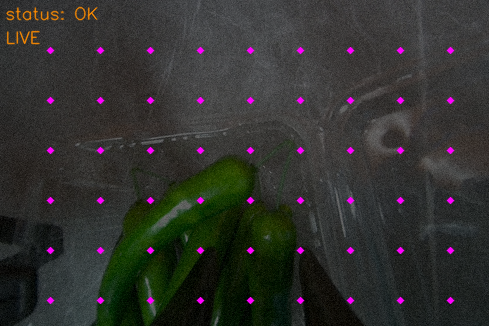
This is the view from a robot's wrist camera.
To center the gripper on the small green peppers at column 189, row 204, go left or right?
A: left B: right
A

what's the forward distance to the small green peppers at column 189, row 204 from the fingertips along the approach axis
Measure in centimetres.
0.7 cm

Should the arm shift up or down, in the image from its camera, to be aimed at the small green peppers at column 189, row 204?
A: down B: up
B

